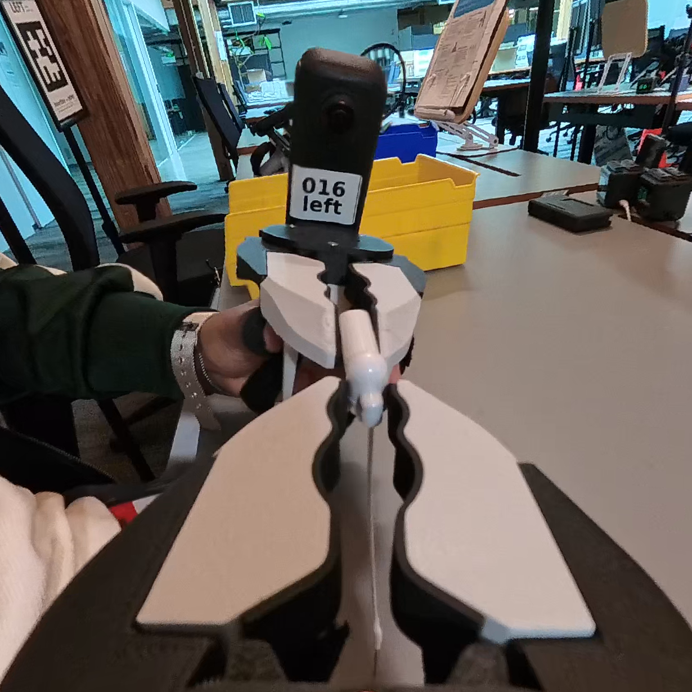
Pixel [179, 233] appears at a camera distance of 106.8 cm.
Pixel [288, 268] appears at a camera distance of 20.6 cm.
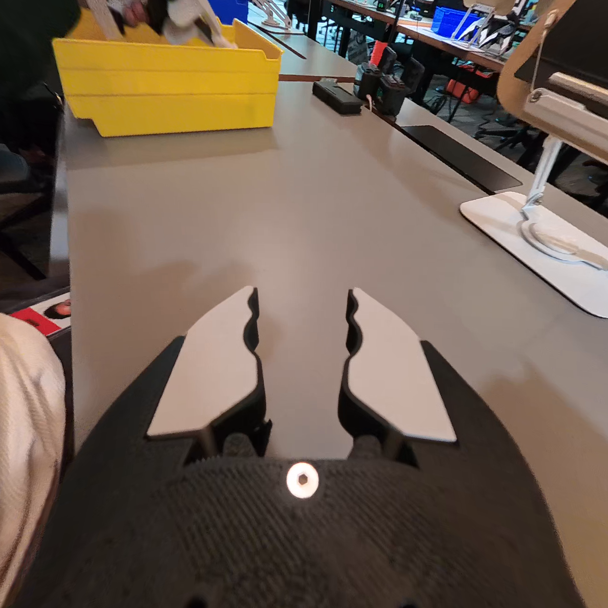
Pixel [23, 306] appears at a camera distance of 26.1 cm.
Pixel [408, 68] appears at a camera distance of 57.2 cm.
